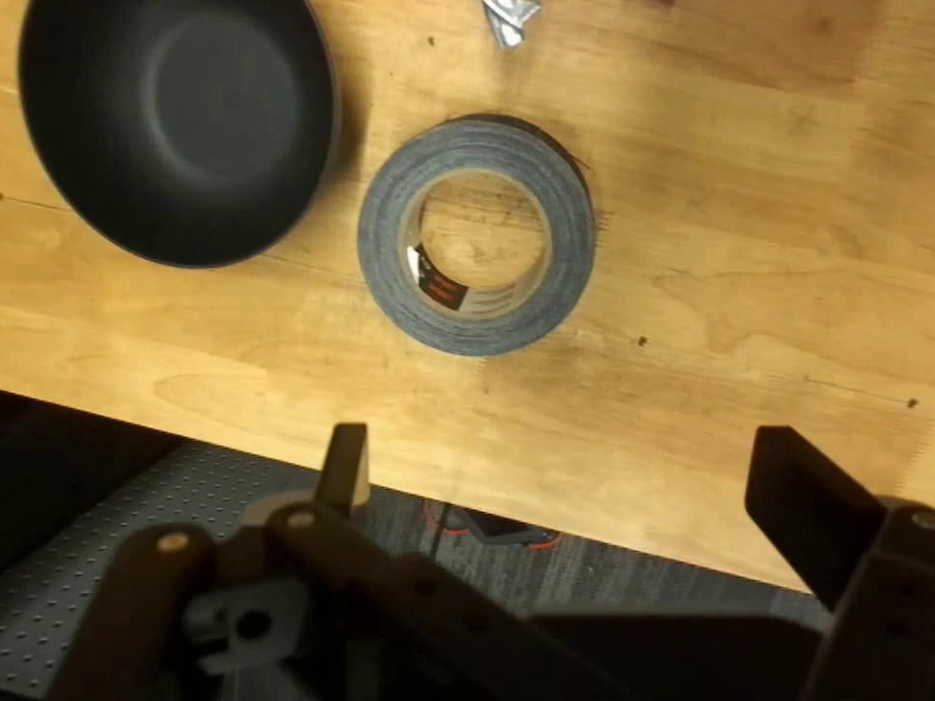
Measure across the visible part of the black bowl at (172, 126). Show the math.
Actual span ≈ 16.2 cm
Edge pixels: (29, 134), (337, 134)
Apparent span = 337 − 29 = 308 px
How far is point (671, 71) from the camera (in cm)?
37.6
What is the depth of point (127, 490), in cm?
102.8
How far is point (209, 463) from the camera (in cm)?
114.1
